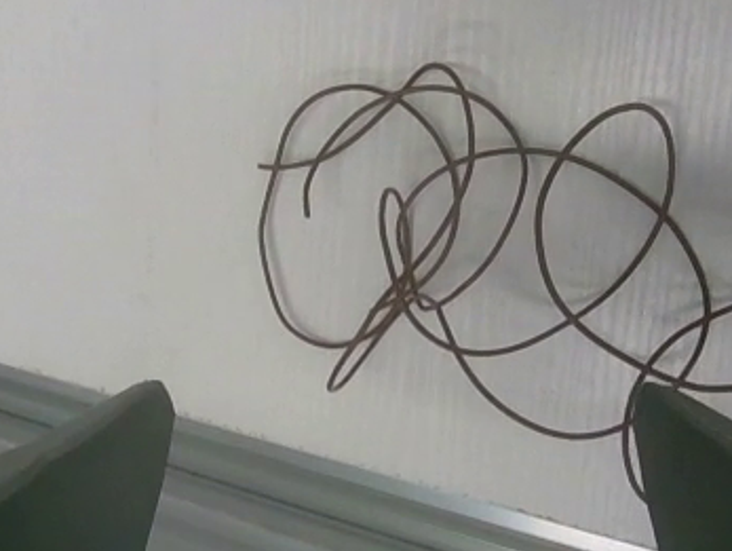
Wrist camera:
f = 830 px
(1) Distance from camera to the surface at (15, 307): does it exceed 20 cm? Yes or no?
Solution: Yes
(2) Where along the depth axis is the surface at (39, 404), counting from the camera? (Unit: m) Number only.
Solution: 0.38
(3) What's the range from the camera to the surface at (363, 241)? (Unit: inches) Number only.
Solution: 11
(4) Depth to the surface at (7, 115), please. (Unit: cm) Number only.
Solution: 35
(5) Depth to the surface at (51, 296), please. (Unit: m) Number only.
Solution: 0.36
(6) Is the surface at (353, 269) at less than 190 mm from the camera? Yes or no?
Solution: No
